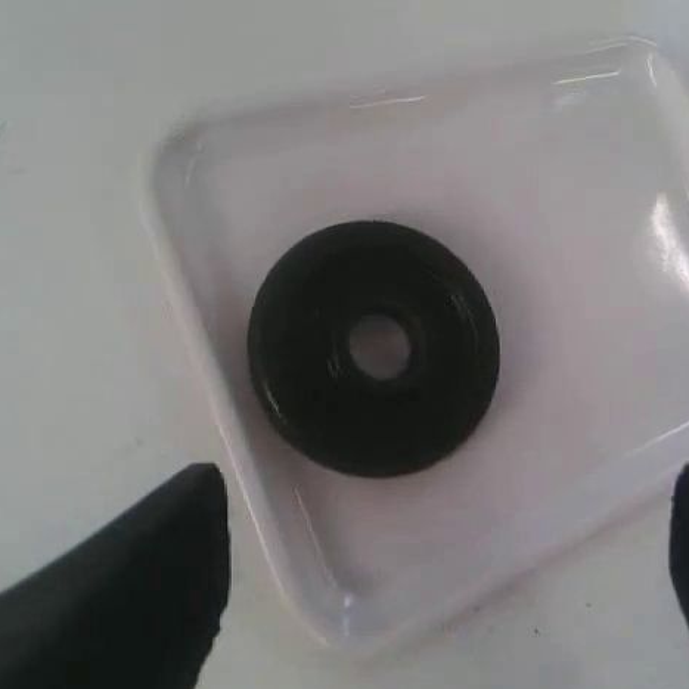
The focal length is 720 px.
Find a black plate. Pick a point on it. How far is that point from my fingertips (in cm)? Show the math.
Where the fingertips would meet: at (451, 514), depth: about 12.0 cm
Black plate: at (374, 347), depth: about 28.7 cm
Ahead = object depth - fingertip depth = 28.7 - 12.0 = 16.7 cm
Right of the fingertips: about -2.8 cm
Down from the fingertips: about -2.1 cm
Total distance = sqrt(ahead^2 + right^2 + down^2) = sqrt(16.7^2 + (-2.8)^2 + (-2.1)^2) = 17.1 cm
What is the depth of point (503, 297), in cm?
32.6
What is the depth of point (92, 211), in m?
0.27
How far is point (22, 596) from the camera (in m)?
0.08
